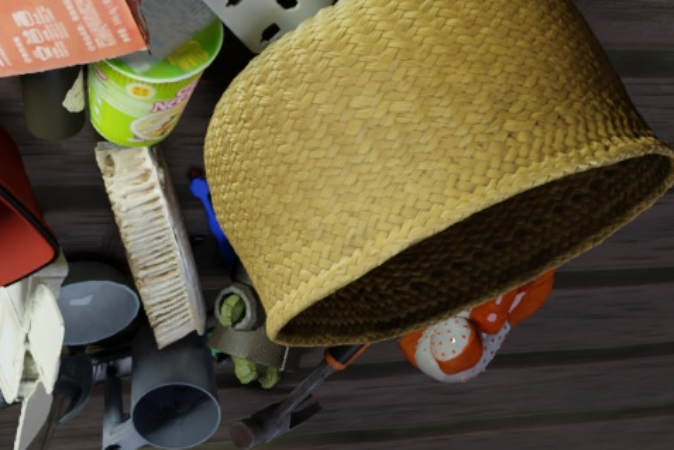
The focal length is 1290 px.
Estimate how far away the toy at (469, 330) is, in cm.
129.4
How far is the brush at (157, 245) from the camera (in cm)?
112.0
